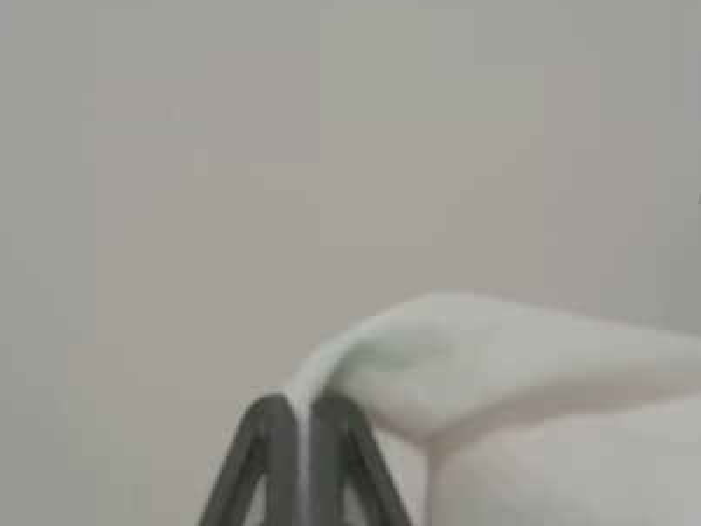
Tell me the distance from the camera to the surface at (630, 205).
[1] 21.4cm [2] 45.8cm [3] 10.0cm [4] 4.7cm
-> [2]
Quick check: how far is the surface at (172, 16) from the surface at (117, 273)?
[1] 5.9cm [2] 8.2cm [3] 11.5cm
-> [3]
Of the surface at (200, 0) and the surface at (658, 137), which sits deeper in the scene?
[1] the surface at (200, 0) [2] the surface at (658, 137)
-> [2]
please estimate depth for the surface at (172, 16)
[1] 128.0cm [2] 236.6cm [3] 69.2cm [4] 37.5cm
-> [4]
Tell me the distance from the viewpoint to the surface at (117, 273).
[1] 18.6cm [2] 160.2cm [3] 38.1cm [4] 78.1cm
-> [3]
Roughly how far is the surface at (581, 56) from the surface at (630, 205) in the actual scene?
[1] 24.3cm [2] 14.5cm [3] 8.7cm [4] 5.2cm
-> [3]
